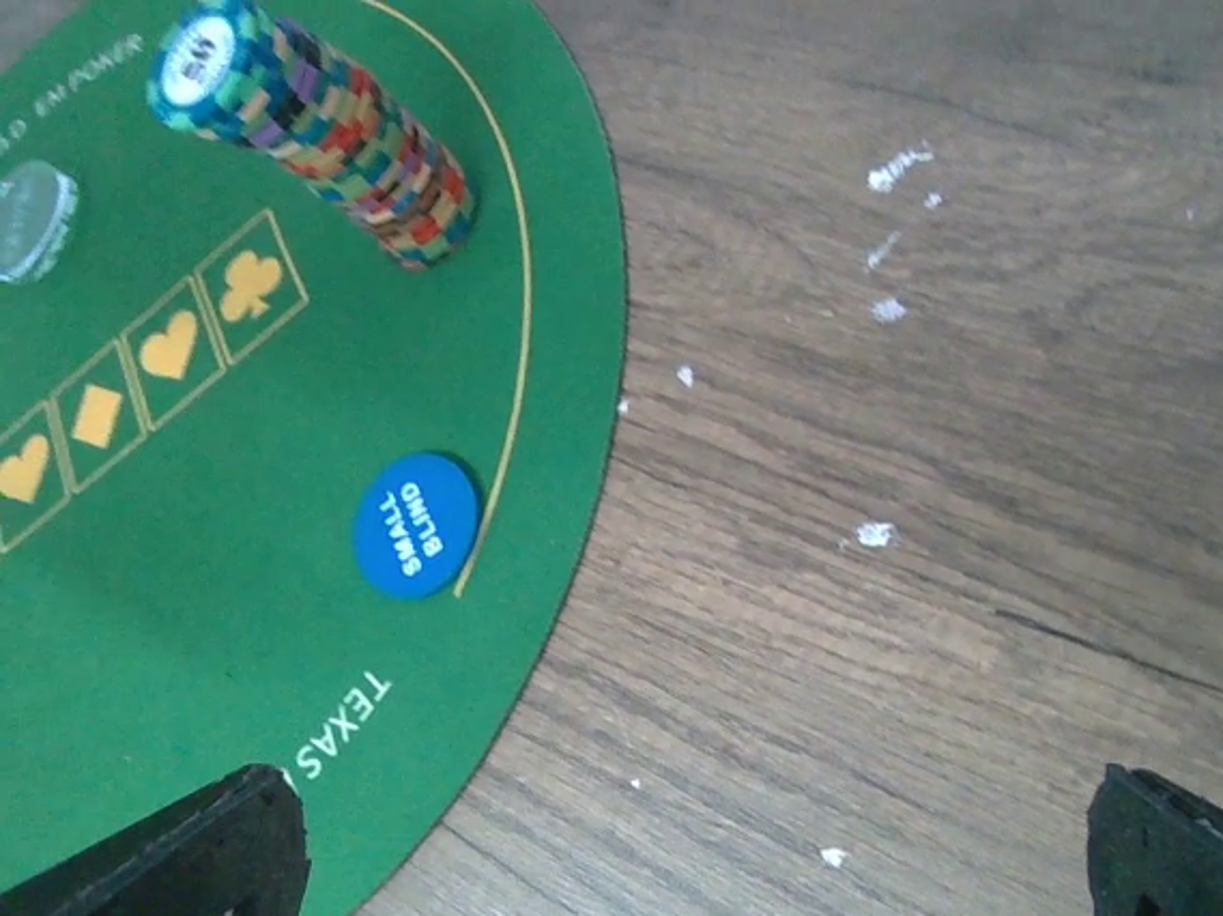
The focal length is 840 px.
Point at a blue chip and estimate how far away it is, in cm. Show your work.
Location: (413, 525)
Edge pixels: (392, 596), (440, 454)
Size in pixels = √((440 − 392)² + (596 − 454)²) = 150 px
Actual size ≈ 5.0 cm
Depth = focal length × actual size ÷ size in pixels = 840 × 5.0 ÷ 150 = 28.0 cm
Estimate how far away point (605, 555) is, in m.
0.258
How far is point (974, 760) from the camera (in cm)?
20.9
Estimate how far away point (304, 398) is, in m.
0.315
